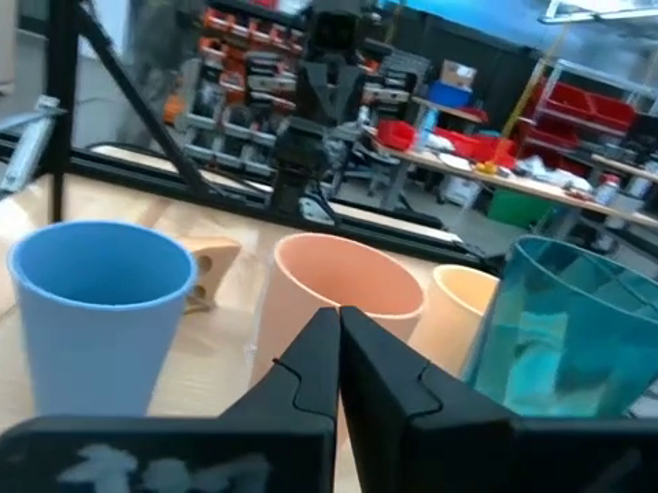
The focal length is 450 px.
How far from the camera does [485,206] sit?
4.131 metres

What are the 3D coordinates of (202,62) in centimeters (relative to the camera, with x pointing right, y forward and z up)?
(-63.4, 216.0, 91.8)

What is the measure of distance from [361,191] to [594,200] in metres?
1.646

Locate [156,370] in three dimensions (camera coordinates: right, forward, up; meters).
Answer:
(-0.088, 0.220, -0.064)

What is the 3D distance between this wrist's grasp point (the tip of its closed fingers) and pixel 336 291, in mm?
145

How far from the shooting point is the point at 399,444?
2.44 inches

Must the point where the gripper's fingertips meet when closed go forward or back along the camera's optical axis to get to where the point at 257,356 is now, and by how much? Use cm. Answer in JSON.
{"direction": "forward", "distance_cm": 11.6}

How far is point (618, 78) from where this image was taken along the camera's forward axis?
478.5cm

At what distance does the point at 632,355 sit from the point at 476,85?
432.9 centimetres

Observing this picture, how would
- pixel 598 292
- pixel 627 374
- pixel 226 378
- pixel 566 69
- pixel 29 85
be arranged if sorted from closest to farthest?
pixel 627 374, pixel 598 292, pixel 226 378, pixel 29 85, pixel 566 69

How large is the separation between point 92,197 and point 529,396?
57.8 cm

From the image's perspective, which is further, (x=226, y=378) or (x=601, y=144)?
(x=601, y=144)

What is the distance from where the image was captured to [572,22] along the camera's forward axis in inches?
186.12

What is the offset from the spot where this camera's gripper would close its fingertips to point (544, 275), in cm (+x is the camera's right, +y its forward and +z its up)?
(9.8, 10.4, 0.5)

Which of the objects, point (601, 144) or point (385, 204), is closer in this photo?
point (385, 204)

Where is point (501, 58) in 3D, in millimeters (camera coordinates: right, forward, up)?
(1516, 4068, 1675)

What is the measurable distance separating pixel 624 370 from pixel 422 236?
603mm

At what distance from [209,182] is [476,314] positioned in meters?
0.500

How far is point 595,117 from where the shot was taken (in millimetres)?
3935

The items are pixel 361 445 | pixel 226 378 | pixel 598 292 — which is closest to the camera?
pixel 361 445

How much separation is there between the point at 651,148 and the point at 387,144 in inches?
110.37

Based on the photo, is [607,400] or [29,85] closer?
[607,400]

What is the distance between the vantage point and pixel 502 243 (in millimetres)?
3718

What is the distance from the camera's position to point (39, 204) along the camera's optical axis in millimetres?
527

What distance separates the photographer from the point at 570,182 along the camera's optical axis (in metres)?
2.734

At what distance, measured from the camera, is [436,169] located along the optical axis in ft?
7.609

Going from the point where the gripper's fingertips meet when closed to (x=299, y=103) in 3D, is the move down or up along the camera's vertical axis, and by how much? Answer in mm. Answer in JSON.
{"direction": "up", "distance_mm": 170}
